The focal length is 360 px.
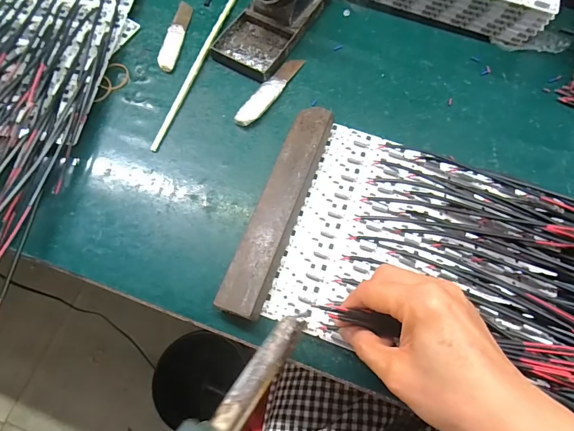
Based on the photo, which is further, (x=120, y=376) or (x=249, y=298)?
(x=120, y=376)

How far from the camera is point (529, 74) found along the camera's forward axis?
1.271ft

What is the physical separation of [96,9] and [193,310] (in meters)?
0.343

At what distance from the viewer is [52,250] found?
305 mm

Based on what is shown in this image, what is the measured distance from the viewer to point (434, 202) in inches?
12.72

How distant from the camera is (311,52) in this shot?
1.277 ft

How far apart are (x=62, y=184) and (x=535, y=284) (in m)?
0.420

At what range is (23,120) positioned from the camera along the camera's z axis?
0.329 m

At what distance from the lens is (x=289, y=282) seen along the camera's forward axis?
29.8 cm

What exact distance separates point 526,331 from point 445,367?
0.460ft

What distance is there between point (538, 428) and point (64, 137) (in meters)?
0.403

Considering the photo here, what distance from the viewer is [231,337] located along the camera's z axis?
28.3 cm

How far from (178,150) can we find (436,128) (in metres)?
0.257

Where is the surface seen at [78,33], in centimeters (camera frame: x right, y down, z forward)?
(-21.7, -19.0, 37.1)

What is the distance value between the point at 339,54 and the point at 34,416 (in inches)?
40.90

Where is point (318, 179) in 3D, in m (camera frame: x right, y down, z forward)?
(0.030, -0.033, 0.334)

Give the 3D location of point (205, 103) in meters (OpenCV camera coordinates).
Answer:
(-0.084, -0.115, 0.365)

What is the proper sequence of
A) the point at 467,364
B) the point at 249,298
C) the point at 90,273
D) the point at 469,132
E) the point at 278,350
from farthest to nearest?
the point at 469,132 > the point at 90,273 > the point at 249,298 > the point at 278,350 > the point at 467,364

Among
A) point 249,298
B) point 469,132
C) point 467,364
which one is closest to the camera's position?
point 467,364

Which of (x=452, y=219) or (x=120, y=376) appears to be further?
(x=120, y=376)

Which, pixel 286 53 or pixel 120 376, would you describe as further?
pixel 120 376

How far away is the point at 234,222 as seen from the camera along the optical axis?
318 millimetres

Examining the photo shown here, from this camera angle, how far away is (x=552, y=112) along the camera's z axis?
0.369m
